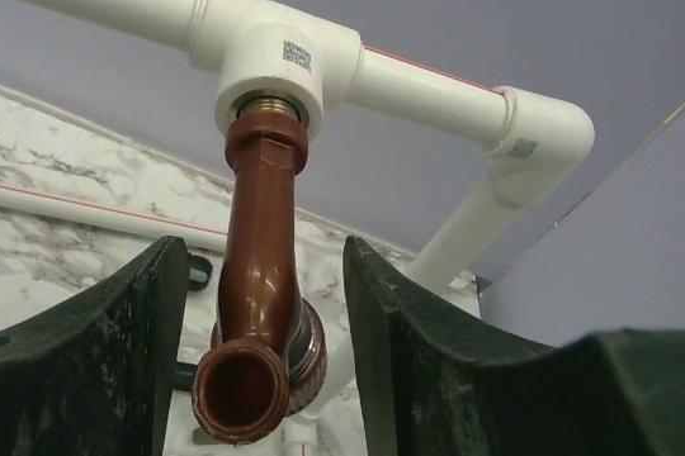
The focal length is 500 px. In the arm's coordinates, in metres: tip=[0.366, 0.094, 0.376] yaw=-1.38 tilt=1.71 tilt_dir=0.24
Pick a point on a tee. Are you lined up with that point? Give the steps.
Tee: at (273, 48)
Going straight down, the gripper lands at: (263, 249)
Error right in the picture ~ -0.010 m (as if seen from straight overhead; perspective puts the point's pixel right of the landing spot)
Error up in the picture ~ 0.056 m
Picture right, in the arm's axes = (cos(yaw), sin(yaw)) = (cos(-1.38), sin(-1.38)) = (0.190, -0.982)
Picture up, in the arm's axes = (-sin(yaw), cos(yaw)) = (0.982, 0.190)
Move = error right * picture right + error up * picture up = -0.010 * (0.190, -0.982) + 0.056 * (0.982, 0.190) = (0.053, 0.020) m
New position = tip + move = (0.366, 0.094) + (0.053, 0.020) = (0.419, 0.114) m
Length of the move = sqrt(0.053**2 + 0.020**2) = 0.057 m
Lined up (within 0.02 m)? 0.057 >= 0.02, so no
